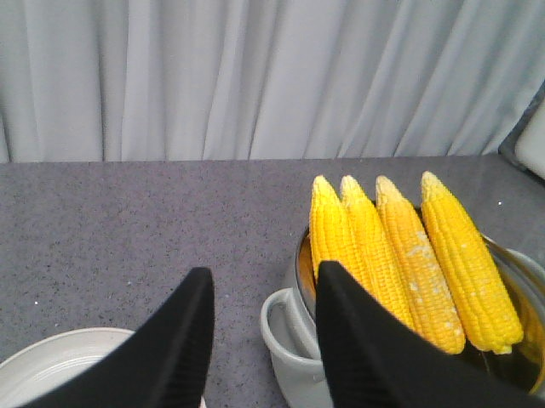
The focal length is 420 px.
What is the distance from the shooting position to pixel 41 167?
64.5cm

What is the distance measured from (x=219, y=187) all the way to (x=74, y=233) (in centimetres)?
22.3

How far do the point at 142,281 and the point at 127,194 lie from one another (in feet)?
0.567

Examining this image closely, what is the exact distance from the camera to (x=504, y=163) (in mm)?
912

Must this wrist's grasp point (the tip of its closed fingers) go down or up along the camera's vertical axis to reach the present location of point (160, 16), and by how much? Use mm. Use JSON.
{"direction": "up", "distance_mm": 261}

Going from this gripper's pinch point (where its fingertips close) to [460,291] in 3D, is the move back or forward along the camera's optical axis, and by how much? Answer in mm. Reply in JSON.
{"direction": "forward", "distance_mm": 272}

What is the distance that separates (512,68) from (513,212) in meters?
0.277

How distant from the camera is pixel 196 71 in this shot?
0.644 m

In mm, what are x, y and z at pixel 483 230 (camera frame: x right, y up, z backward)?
(360, -73, -696)

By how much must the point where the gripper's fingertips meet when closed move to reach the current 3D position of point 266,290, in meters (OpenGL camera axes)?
(0.005, -0.097, -0.396)

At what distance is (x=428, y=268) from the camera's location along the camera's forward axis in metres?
0.403

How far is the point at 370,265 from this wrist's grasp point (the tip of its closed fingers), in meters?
0.292

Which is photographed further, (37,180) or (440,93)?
(440,93)

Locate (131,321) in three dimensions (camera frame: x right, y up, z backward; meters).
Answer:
(-0.139, -0.144, -0.450)

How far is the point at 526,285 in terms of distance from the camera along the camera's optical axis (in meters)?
0.399

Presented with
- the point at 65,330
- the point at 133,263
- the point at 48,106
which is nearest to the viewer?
the point at 65,330

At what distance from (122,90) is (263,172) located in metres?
0.262

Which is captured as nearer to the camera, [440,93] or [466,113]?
[440,93]

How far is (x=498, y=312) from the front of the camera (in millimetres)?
373

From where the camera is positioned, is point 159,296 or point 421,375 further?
point 159,296

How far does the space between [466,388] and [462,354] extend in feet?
1.259

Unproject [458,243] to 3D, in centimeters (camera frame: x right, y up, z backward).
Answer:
(18.7, -5.5, -40.6)

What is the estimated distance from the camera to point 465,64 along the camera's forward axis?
78.4 centimetres

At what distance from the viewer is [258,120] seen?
0.718m

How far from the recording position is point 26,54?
1.865ft

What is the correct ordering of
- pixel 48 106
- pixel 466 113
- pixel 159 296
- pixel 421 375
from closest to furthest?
pixel 421 375, pixel 159 296, pixel 48 106, pixel 466 113

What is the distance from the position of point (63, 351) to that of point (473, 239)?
0.397 m
